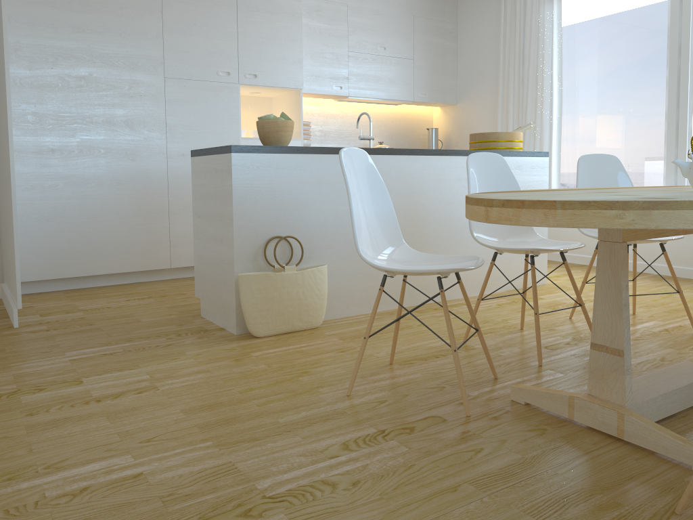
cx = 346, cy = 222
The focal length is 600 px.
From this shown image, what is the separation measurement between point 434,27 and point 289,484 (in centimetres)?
549

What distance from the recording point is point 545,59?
537 cm

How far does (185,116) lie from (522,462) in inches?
147

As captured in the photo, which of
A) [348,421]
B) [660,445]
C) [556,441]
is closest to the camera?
[660,445]

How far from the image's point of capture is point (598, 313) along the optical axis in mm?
1842

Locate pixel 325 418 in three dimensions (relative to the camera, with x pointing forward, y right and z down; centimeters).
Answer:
(196, -7, 64)

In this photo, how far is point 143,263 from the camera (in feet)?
14.8

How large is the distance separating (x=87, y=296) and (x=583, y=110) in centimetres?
429

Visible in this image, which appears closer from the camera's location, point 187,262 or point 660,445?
point 660,445

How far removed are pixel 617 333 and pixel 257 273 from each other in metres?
1.68

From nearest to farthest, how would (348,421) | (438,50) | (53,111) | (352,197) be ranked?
(348,421)
(352,197)
(53,111)
(438,50)

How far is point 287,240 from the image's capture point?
313cm

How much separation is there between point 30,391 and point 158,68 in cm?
288

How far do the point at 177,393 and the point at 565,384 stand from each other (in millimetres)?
1448

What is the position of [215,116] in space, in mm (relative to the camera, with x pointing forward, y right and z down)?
(4757, -1040, -837)

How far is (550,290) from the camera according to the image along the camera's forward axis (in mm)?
4096

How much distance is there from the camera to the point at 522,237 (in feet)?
9.60

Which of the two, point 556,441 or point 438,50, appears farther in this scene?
point 438,50

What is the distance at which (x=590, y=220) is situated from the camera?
141 centimetres

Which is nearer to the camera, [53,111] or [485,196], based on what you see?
[485,196]

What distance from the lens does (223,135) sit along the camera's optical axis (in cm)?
480

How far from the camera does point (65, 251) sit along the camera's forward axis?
13.8 ft

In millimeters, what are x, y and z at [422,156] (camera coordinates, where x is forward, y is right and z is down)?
(3617, 460, -399)
